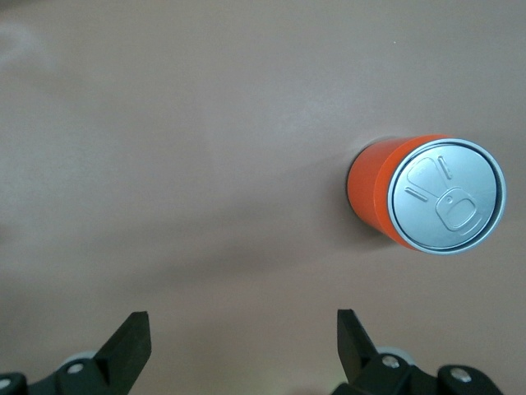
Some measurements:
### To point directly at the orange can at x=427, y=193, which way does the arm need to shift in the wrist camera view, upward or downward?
up

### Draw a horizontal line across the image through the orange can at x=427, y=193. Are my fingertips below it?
yes

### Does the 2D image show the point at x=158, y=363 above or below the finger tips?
below

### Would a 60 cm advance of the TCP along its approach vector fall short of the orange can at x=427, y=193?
no

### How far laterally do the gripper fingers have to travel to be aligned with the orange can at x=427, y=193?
right by 24.4 cm

